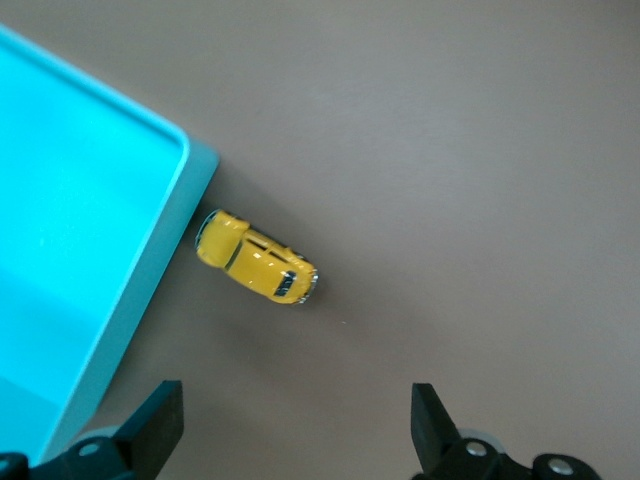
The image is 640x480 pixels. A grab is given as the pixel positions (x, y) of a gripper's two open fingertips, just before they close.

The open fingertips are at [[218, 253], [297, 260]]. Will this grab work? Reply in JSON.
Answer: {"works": false, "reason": "too_narrow"}

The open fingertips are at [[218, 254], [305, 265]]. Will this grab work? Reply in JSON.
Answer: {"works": false, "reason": "too_narrow"}

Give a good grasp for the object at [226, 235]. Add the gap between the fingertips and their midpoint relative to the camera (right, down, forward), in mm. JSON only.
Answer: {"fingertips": [[236, 287], [280, 225]], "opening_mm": 71, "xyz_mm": [-59, 11, 348]}

